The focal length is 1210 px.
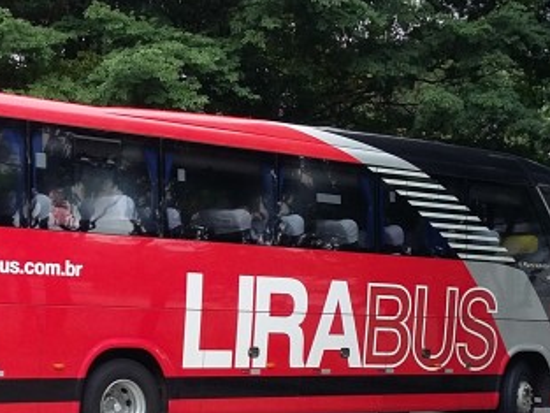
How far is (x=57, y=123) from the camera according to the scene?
1221cm

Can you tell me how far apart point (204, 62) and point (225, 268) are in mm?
6149

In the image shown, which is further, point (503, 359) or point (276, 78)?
point (276, 78)

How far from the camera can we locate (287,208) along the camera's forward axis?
14.5 meters

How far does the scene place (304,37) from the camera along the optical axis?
21.2 meters

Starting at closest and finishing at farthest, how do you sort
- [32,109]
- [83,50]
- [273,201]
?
[32,109], [273,201], [83,50]

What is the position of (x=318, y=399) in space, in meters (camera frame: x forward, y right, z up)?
(14.76, 0.53, -2.35)

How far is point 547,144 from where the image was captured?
22.2 meters

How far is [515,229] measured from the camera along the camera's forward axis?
688 inches

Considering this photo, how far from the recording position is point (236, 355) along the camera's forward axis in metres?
13.8

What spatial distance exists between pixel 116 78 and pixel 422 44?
622 cm

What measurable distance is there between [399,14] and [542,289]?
18.7ft

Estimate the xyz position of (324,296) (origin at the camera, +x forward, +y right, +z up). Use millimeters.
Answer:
(14845, 597, -1096)

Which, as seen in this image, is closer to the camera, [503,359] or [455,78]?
[503,359]

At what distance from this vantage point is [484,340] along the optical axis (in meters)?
16.9

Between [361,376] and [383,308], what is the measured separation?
93 centimetres

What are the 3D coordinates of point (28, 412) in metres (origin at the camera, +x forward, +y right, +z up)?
(11.77, -2.43, -2.04)

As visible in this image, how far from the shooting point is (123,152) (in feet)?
42.1

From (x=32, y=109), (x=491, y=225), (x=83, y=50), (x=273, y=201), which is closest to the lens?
(x=32, y=109)

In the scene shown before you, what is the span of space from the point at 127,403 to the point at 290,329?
2459mm

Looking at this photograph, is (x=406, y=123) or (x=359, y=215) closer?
(x=359, y=215)

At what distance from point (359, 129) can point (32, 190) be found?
1298 cm

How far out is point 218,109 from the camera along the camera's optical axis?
69.8ft
